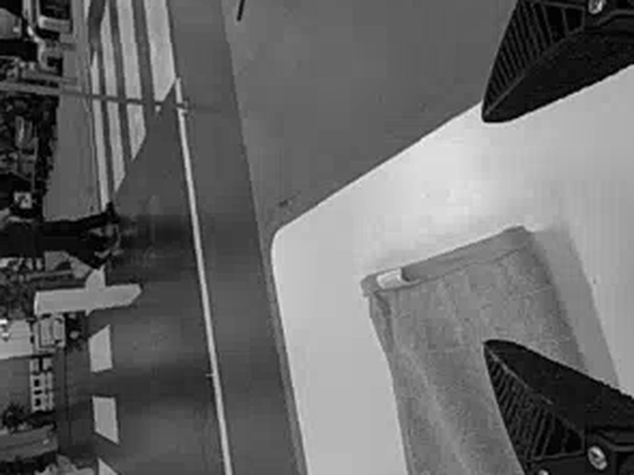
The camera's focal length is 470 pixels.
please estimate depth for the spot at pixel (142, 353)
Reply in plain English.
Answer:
Estimated at 4.55 m.
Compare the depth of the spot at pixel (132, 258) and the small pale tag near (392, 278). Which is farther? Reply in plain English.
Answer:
The farther one is the spot at pixel (132, 258).
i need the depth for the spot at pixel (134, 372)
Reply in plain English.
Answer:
4.87 m, roughly.
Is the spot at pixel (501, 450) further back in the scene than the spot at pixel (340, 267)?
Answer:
No
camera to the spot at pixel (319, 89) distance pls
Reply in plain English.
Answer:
That's 1.92 m.
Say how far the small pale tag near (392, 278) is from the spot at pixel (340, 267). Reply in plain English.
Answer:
I get 0.10 m.
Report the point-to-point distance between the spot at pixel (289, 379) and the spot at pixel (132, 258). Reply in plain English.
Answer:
Straight line: 3.13 m.
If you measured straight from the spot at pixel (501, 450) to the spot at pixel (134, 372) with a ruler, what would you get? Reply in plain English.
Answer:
Approximately 5.15 m.
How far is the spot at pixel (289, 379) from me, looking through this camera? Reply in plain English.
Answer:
The spot at pixel (289, 379) sits about 2.19 m away.
